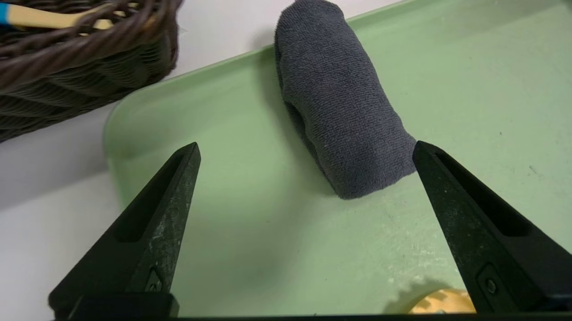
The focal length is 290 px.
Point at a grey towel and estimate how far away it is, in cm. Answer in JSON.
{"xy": [358, 141], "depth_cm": 15.9}
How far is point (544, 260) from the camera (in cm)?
6.6
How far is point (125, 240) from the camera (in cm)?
7.5
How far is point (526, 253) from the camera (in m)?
0.068
